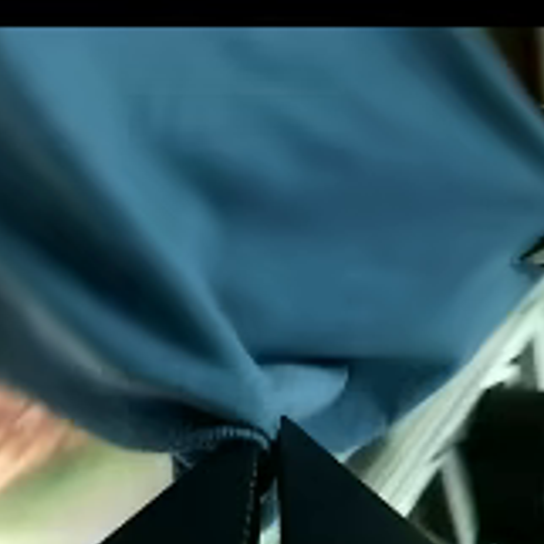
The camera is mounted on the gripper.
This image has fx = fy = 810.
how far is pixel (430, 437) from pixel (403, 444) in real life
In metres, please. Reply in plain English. The direct distance between pixel (403, 444) and pixel (430, 437) works out to 0.03m.
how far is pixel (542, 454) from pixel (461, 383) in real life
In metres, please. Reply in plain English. The direct distance between pixel (461, 383) and pixel (542, 454) works out to 0.09m.
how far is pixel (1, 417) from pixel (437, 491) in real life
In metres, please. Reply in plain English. The direct distance between pixel (437, 491) and pixel (1, 417) works out to 0.39m.
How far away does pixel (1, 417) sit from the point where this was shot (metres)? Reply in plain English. Looking through the camera, pixel (1, 417) is about 0.35m away.
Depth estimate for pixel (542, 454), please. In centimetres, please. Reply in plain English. Seen from the camera, pixel (542, 454) lies at a depth of 63cm.
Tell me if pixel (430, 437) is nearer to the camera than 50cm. no
